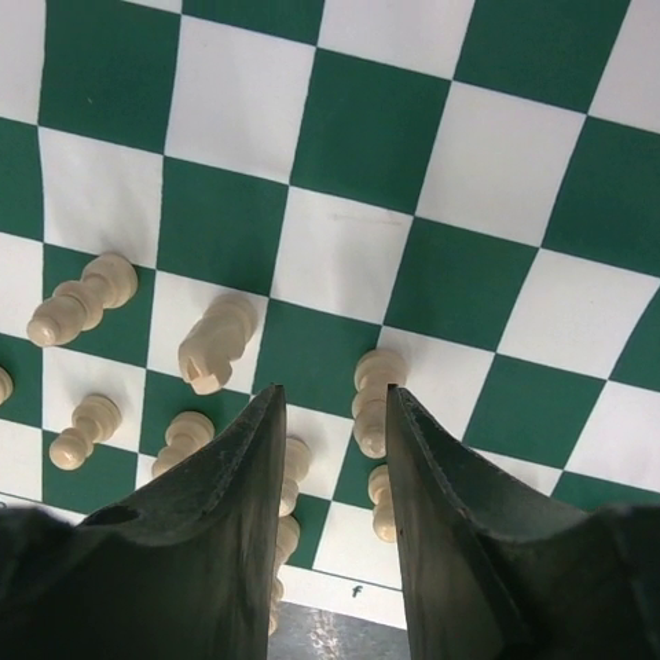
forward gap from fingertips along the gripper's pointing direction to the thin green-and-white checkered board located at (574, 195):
0.05 metres
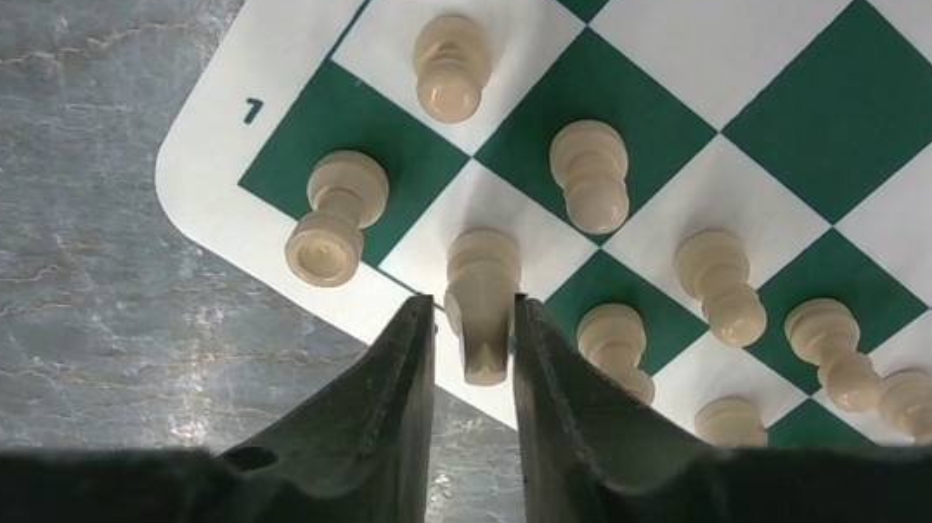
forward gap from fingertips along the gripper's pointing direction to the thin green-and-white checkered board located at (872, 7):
0.04 metres
